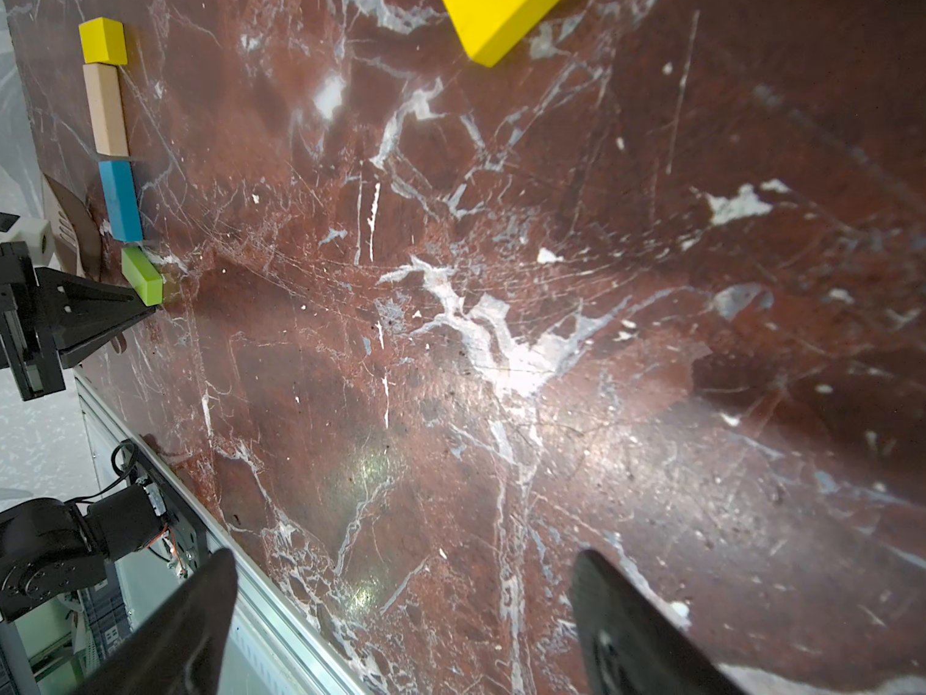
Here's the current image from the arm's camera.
[request] Please estimate how far the yellow block near <104, 45> lies ahead of the gripper tips along its pointing axis. (Unit: inches)
[reply] 11.0 in
[request] What left-right shift would put the TCP in line with the tan block near <104, 96>? (Unit: inches)
[reply] Left 9.0 in
[request] How far ahead along the tool axis is the green block near <144, 279> from the TCP? (Unit: inches)
[reply] 10.2 in
[request] Gripper needs to face the blue block near <116, 169>. What's the shift across and up/down? (Unit: inches)
[reply] Left 9.2 in, up 1.9 in
[request] I need the approach-axis distance from the fingertips to the blue block near <116, 169>. (Unit: inches)
[reply] 11.3 in
[request] Relative to my gripper, is the green block near <144, 279> on the left or the right?
[reply] Left
